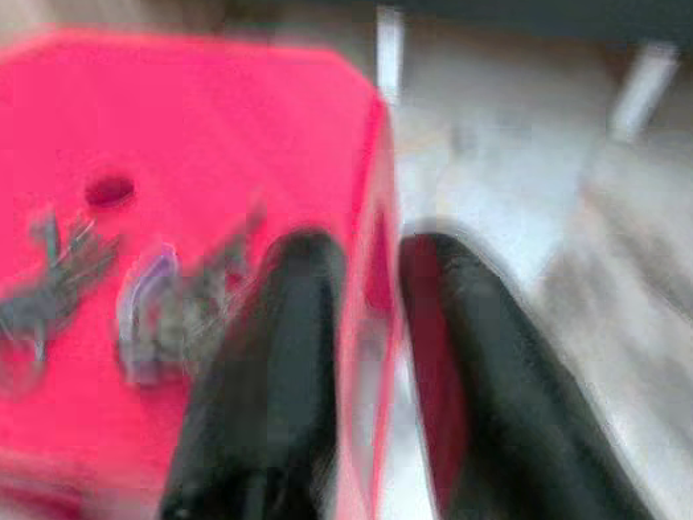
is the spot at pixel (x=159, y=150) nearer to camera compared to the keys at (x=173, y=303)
no
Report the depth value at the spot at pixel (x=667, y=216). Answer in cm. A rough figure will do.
80 centimeters
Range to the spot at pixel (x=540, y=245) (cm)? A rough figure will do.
77 centimeters
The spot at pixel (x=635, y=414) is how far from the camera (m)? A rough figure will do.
0.64 meters
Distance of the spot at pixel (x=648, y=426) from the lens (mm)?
630 millimeters
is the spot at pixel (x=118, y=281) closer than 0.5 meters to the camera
yes
